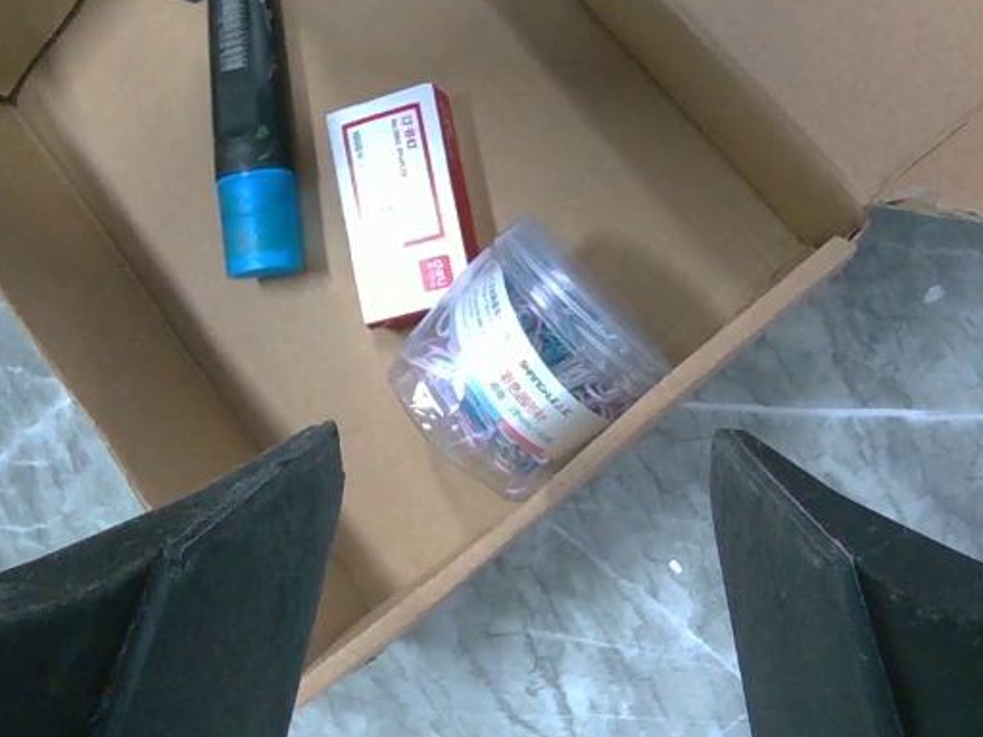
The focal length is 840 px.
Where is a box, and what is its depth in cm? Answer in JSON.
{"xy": [398, 171], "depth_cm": 25.5}
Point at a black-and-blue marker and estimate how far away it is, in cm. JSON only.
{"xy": [258, 190], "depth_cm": 26.5}
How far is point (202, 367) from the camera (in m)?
0.288
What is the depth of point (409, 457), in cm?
26.9
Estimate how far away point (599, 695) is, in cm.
25.5
